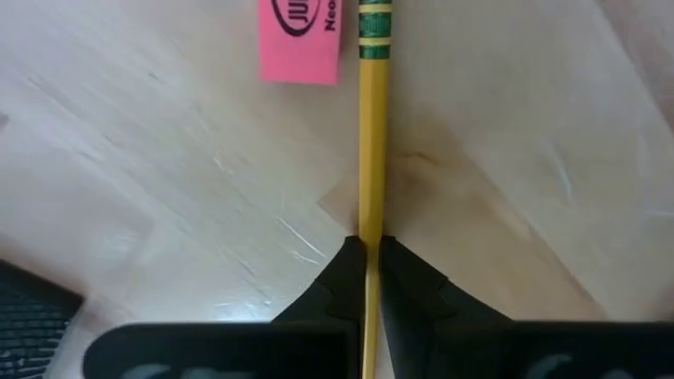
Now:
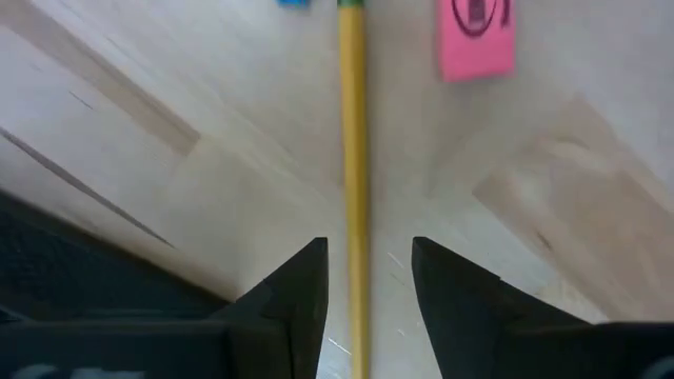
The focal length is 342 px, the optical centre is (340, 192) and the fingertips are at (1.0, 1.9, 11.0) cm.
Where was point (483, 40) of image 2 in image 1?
[305, 40]
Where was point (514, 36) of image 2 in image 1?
[338, 43]
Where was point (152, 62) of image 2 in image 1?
out of view
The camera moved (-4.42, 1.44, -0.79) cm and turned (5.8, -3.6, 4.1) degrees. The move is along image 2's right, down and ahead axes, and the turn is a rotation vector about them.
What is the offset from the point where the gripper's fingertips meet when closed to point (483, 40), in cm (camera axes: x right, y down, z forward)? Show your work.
In image 1: (305, 40)
Lens distortion: small
With the camera's turn undone = (305, 40) rotated by (-5.8, 3.6, -4.1) degrees = (318, 82)
Parallax in x = 318 - 483 = -165 px
Pixels from centre = 318 - 340 = -22 px
Depth = (focal length * move right - pixels from centre * move ahead) / parallax = (342 * (-4.42) - (-22) * (-0.79)) / (-165) = (-1511.64 - 17.38) / (-165) = -1529.02 / (-165) = 9.3 cm
Right of the camera = (x - centre x) * depth / focal length = (483 - 340) * 9.3 / 342 = 3.9 cm
Down from the camera = (y - centre y) * depth / focal length = (40 - 192) * 9.3 / 342 = -4.1 cm
From the fingertips = (right, down, depth) - fingertips = (3.9, -4.1, 9.3) - (1.0, 1.9, 11.0) = (2.9, -6.0, -1.7) cm
Would the fingertips close on that exact spot? no
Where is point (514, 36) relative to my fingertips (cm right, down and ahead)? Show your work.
In image 1: (338, 43)
Lens distortion: small
With the camera's turn undone = (338, 43) rotated by (-5.8, 3.6, -4.1) degrees = (350, 82)
Parallax in x = 350 - 514 = -164 px
Pixels from centre = 350 - 340 = 10 px
Depth = (focal length * move right - pixels from centre * move ahead) / parallax = (342 * (-4.42) - 10 * (-0.79)) / (-164) = (-1511.64 - (-7.9)) / (-164) = -1503.74 / (-164) = 9.2 cm
Right of the camera = (x - centre x) * depth / focal length = (514 - 340) * 9.2 / 342 = 4.7 cm
Down from the camera = (y - centre y) * depth / focal length = (36 - 192) * 9.2 / 342 = -4.2 cm
From the fingertips = (right, down, depth) - fingertips = (4.7, -4.2, 9.2) - (1.0, 1.9, 11.0) = (3.7, -6.1, -1.8) cm
Would the fingertips close on that exact spot? no
